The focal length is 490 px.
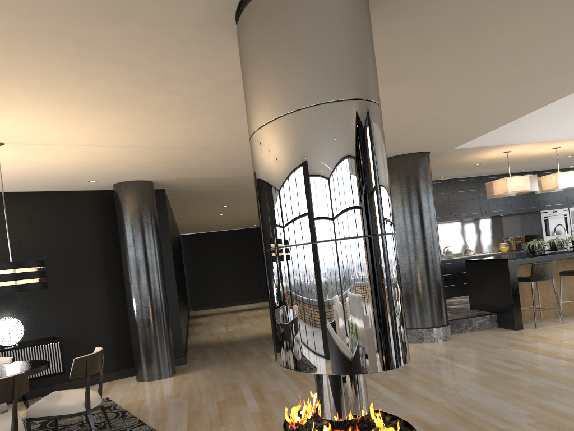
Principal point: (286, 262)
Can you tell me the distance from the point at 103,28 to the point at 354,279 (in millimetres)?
1859

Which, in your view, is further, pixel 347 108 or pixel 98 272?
pixel 98 272

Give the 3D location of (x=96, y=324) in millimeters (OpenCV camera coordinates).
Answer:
(-2692, 872, 7001)

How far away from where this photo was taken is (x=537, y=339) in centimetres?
650

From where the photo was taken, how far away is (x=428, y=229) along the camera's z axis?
7102 millimetres

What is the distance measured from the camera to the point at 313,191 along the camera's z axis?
7.16 ft

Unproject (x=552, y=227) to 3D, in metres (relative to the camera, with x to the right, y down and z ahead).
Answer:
(5.87, -0.78, 10.95)

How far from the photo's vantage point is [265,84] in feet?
7.63

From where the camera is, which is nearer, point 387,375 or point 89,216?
point 387,375

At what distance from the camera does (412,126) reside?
5.52m

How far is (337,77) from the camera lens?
2131mm

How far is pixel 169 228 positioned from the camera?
25.2 feet

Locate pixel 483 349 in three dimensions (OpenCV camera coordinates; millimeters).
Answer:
(2497, 1103, 6288)

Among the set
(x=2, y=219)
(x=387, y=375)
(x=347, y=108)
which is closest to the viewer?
(x=347, y=108)

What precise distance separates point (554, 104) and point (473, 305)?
132 inches

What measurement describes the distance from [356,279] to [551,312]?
23.6ft

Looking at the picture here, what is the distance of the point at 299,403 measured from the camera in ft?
8.94

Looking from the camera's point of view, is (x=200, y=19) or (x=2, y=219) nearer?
(x=200, y=19)

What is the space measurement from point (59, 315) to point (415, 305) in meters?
4.98

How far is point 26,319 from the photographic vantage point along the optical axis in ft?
21.4

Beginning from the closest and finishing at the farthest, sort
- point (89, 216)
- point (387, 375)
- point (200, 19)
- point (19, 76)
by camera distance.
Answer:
1. point (200, 19)
2. point (19, 76)
3. point (387, 375)
4. point (89, 216)

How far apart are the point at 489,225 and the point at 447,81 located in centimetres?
806

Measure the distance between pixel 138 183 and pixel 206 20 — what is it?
4.42 metres
